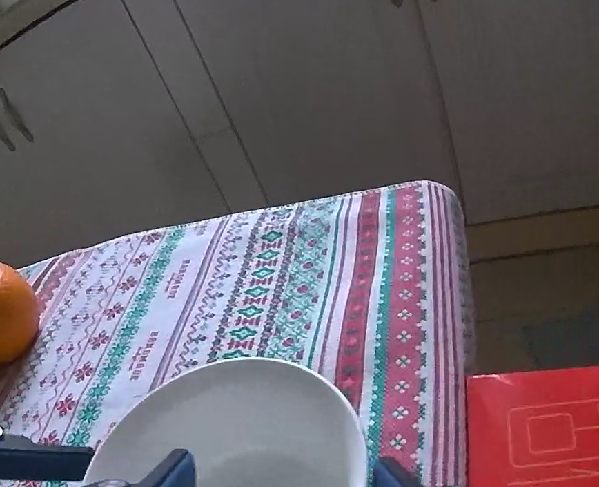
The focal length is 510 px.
Prompt: distance from camera to pixel 557,325?
a) 55cm b) 133cm c) 208cm d) 86cm
Response: d

Prompt: Less than 20cm from the camera: is that where pixel 235,475 is?
a) Yes b) No
Response: a

Prompt: Is it more than 100cm from the camera to pixel 462,41?
a) No b) Yes
Response: a

Prompt: Range to pixel 41,349?
a) 35cm b) 71cm
Response: a

Prompt: Let me know the depth of pixel 248,281.
a) 33cm b) 55cm c) 20cm
Response: a

Prompt: What's nearer the camera in this picture, pixel 251,98 or pixel 493,386?
a) pixel 493,386 b) pixel 251,98
Response: a

Prompt: what is distance between pixel 251,98 and pixel 462,41
a) 38cm b) 64cm c) 14cm d) 23cm
Response: a

